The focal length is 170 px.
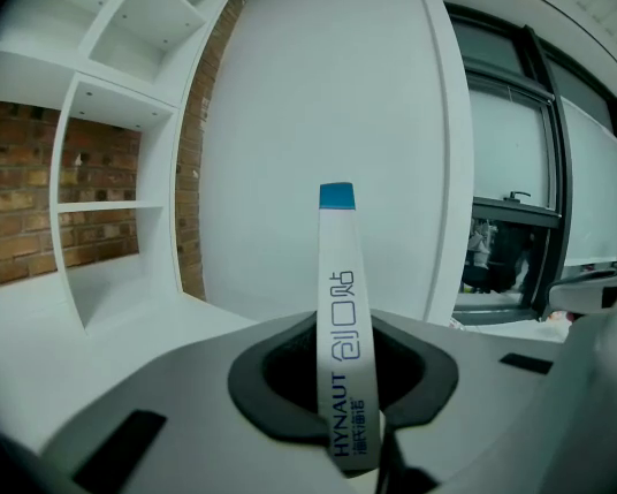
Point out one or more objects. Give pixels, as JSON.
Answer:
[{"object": "box", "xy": [342, 317]}]

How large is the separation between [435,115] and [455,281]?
581 millimetres

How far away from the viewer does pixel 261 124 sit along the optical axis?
0.59m

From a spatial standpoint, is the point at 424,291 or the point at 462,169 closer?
the point at 462,169

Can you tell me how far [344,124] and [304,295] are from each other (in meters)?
0.65

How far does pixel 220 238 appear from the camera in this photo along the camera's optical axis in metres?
0.77

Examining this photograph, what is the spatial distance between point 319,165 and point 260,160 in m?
0.24

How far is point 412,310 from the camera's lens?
0.56 meters

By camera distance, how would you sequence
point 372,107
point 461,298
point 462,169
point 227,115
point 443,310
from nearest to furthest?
point 462,169 < point 372,107 < point 443,310 < point 227,115 < point 461,298

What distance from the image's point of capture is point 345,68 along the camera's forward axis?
0.44 metres

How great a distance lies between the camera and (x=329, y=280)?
0.284 ft

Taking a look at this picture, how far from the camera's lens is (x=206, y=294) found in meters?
0.89

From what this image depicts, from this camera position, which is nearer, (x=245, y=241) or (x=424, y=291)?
(x=424, y=291)

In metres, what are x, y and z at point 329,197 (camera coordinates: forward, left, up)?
(0.110, -0.014, 0.032)

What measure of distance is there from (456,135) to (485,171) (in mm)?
487

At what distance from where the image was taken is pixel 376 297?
594mm

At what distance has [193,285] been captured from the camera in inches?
32.28

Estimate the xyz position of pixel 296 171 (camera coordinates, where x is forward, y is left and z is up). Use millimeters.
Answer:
(589, 48, 271)
